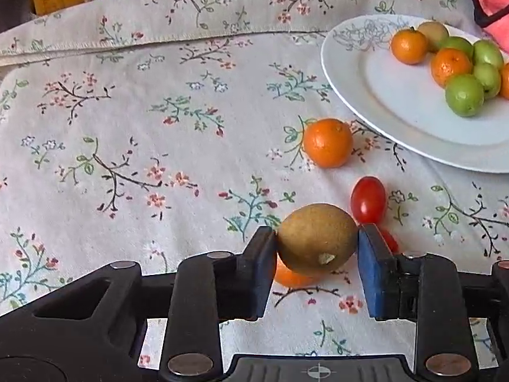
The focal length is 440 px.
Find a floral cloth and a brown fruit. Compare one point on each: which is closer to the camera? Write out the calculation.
Floral cloth: at (141, 125), depth: about 26.9 cm
Brown fruit: at (318, 234), depth: about 14.1 cm
Depths: 14.1 < 26.9
Closer to the camera: brown fruit
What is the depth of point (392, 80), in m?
0.343
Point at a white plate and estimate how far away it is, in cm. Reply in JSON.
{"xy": [397, 98], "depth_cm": 32.5}
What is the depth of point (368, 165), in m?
0.276
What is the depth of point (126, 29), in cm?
32.4
